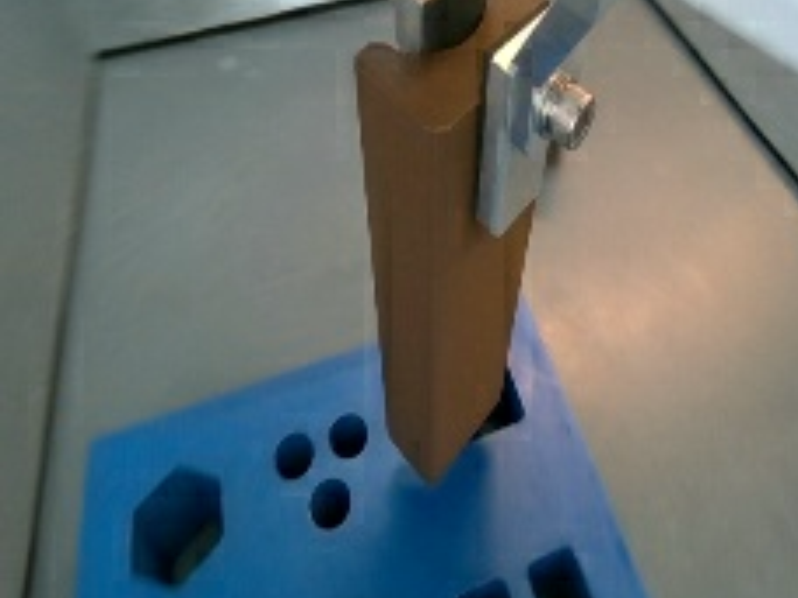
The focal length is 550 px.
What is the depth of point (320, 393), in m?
0.28
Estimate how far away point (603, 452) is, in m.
0.32
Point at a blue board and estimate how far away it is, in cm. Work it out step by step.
Position in the image: (246, 543)
Opposite edges: (85, 514), (610, 514)
Apparent span = 610 - 85 = 525 px
Real span ~ 23.7 cm
Depth = focal length * real span / apparent span = 550 * 23.7 / 525 = 24.8 cm
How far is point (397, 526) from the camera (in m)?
0.24
